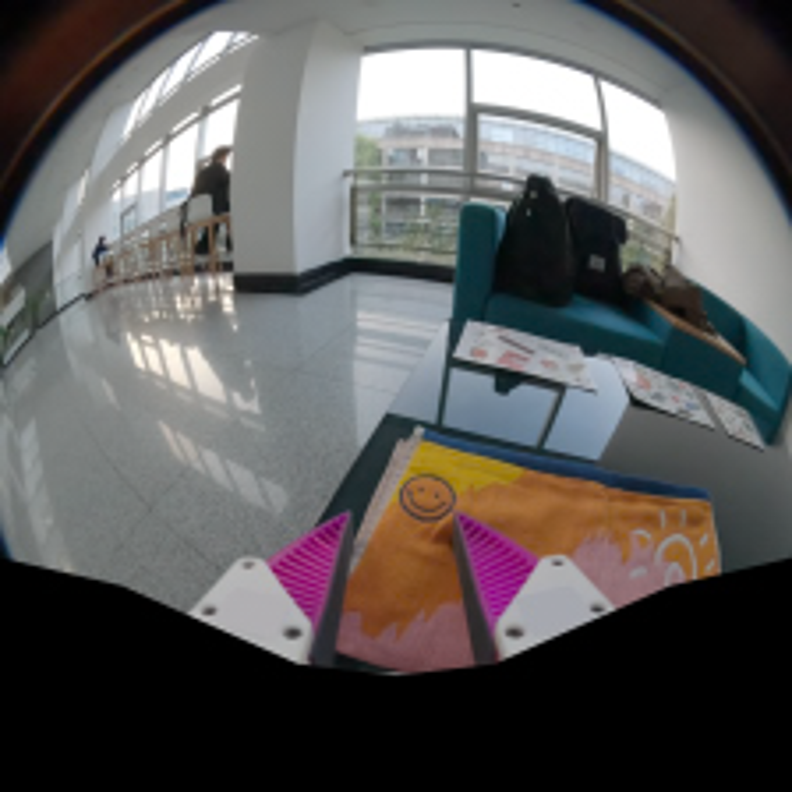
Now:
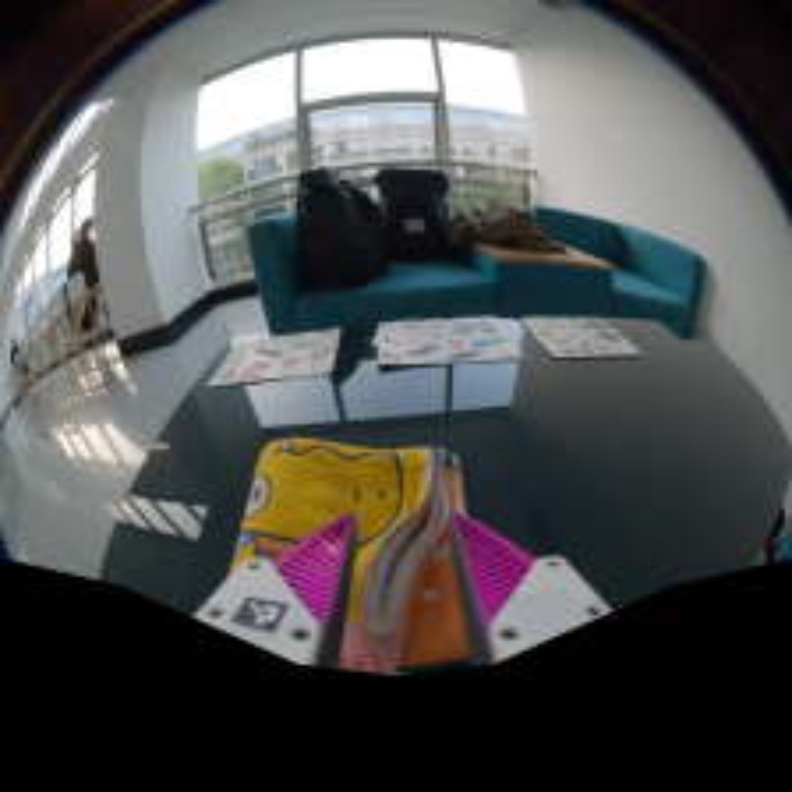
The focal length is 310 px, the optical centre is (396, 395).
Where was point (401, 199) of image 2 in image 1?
[590, 233]
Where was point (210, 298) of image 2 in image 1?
[345, 265]
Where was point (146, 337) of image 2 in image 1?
[269, 281]
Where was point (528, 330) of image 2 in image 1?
[709, 403]
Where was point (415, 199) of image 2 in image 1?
[601, 238]
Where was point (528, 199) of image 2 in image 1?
[668, 264]
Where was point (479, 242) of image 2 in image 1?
[652, 300]
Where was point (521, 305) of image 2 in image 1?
[678, 373]
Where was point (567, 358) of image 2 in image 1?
[732, 437]
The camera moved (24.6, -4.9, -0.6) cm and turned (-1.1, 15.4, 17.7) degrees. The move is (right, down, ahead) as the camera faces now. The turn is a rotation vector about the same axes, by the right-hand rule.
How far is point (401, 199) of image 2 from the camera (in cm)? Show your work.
Same point in image 1: (590, 233)
Lens distortion: too large to triangulate
Estimated depth ~ 107.0 cm
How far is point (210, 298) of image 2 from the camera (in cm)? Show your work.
Same point in image 1: (345, 265)
Lens distortion: too large to triangulate
Estimated depth ~ 252.6 cm
